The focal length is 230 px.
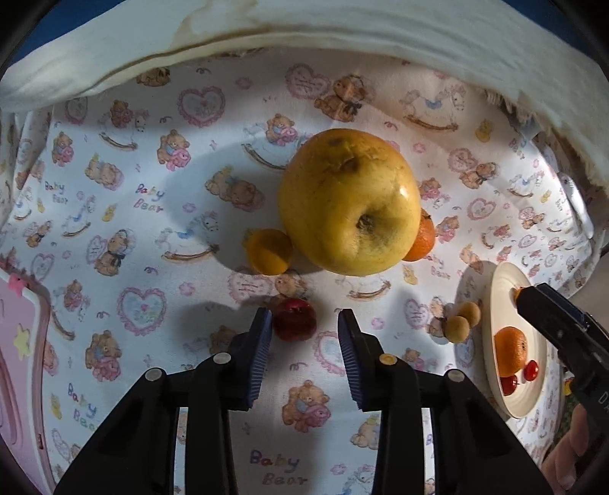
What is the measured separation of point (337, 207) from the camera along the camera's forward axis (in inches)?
4.16

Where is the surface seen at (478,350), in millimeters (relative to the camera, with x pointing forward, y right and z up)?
(169, 174, -96)

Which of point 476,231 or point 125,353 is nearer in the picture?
point 125,353

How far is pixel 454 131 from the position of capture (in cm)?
12.4

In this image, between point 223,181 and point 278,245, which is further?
point 223,181

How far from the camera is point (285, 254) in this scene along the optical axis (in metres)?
0.138

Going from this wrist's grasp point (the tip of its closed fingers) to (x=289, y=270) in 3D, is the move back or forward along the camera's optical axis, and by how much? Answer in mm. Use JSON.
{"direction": "forward", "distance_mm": 28}

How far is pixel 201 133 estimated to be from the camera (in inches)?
5.65

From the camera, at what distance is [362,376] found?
0.072 m

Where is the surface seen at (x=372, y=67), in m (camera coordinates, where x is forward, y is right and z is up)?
(0.101, 0.041, 0.110)

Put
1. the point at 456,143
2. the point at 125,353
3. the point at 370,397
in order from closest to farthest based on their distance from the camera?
1. the point at 370,397
2. the point at 125,353
3. the point at 456,143

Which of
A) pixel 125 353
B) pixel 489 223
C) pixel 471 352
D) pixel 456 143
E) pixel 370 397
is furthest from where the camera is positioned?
pixel 489 223

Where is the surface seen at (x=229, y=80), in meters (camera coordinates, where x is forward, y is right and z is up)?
(0.114, -0.048, 0.112)

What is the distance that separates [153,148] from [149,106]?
36 mm

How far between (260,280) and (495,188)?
0.731ft

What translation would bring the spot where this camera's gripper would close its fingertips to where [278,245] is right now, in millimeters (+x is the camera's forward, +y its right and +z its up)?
(6, -14, 40)

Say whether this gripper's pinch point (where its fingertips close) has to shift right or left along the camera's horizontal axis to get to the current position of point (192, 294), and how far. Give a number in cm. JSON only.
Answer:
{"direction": "left", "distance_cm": 6.9}

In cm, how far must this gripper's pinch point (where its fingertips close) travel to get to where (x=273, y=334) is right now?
2.4

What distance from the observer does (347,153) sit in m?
0.103

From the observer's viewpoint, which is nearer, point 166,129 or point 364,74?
point 364,74

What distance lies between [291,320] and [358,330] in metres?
0.041

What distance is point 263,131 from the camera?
5.85 inches

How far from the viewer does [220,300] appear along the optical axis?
0.450 ft

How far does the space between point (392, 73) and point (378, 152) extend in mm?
60

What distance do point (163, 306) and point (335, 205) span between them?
4.61 inches

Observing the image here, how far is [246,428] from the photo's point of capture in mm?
104

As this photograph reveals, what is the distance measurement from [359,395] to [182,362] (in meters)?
0.101
